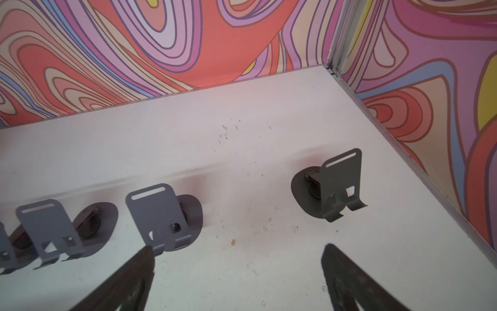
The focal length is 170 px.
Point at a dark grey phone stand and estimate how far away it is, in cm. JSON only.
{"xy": [325, 186], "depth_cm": 21.7}
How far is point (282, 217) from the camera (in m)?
0.273
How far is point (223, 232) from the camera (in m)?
0.269
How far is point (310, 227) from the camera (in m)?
0.260
